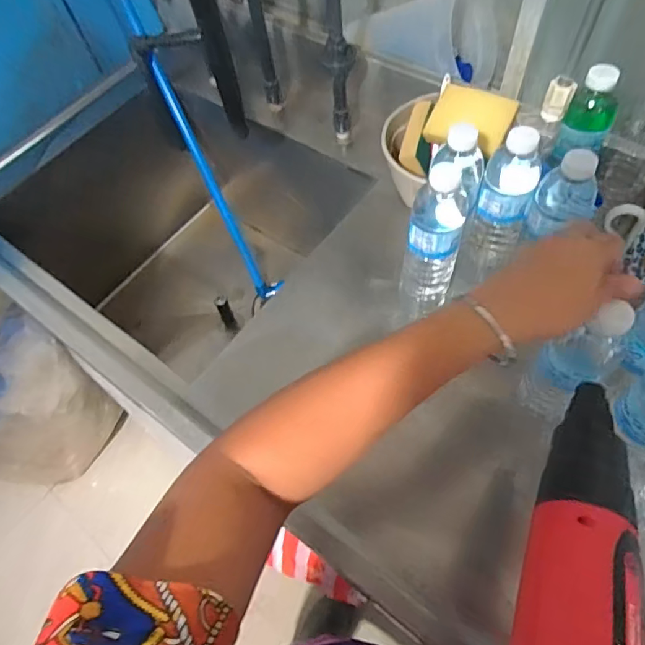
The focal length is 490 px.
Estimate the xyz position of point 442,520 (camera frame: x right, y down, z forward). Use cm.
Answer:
(18.0, 29.6, 72.9)

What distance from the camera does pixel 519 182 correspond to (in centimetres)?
65.3

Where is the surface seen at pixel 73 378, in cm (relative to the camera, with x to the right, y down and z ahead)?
(-55.4, 12.5, 108.8)

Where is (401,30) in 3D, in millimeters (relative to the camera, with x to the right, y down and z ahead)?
(115, -426, 711)

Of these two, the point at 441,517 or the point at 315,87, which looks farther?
the point at 315,87

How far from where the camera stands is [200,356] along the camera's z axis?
1067 mm

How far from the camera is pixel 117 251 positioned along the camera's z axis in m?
1.022

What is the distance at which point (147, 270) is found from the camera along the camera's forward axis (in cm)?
108.2

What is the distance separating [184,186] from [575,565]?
3.315ft

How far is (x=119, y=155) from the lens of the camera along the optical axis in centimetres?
93.1

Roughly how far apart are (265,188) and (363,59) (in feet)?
1.368

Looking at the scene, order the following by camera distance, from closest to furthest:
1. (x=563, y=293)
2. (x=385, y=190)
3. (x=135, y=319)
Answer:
(x=563, y=293), (x=385, y=190), (x=135, y=319)

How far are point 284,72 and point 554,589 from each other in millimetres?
855

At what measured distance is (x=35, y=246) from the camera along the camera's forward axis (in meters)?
0.851

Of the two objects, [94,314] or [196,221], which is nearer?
[94,314]

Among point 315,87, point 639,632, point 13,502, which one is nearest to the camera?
point 639,632

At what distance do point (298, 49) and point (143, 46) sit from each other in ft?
0.905

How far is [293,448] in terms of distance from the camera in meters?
0.331

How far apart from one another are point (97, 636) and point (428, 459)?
642mm

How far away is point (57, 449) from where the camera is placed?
3.927 feet

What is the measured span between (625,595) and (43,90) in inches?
48.91

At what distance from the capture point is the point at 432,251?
0.539m

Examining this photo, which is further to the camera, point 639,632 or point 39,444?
point 39,444
